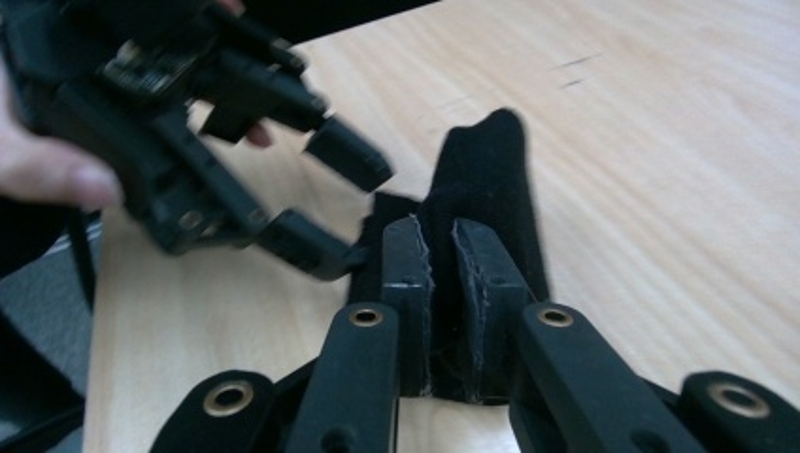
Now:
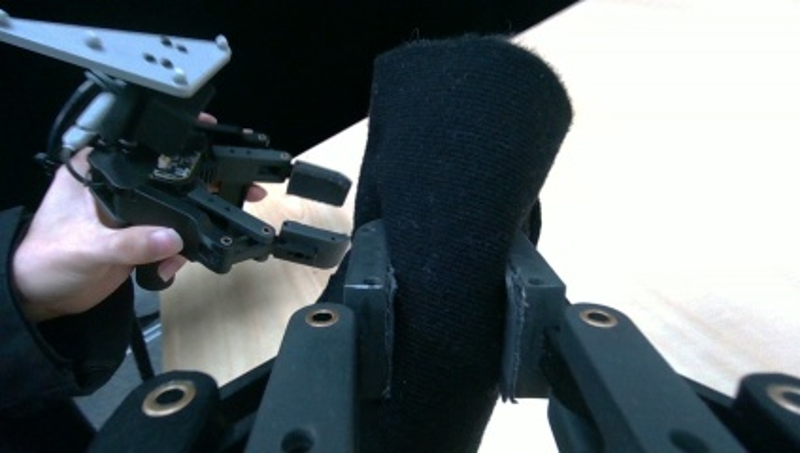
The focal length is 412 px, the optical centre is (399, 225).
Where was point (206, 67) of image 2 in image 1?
out of view
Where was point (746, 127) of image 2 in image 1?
out of view
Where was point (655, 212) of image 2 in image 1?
[721, 178]
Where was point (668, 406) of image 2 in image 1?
on the gripper
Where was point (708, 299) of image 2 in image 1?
[780, 283]
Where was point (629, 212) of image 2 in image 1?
[690, 173]
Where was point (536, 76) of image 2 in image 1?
moved
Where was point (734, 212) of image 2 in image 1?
out of view
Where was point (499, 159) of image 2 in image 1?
moved
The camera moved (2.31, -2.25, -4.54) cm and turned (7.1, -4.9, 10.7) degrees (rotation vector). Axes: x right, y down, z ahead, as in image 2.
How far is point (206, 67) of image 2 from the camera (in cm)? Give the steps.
In image 1: out of view, so can't triangulate
Depth ≈ 20.0 cm
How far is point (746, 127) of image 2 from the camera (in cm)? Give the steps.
In image 1: out of view, so can't triangulate
Depth ≈ 26.0 cm
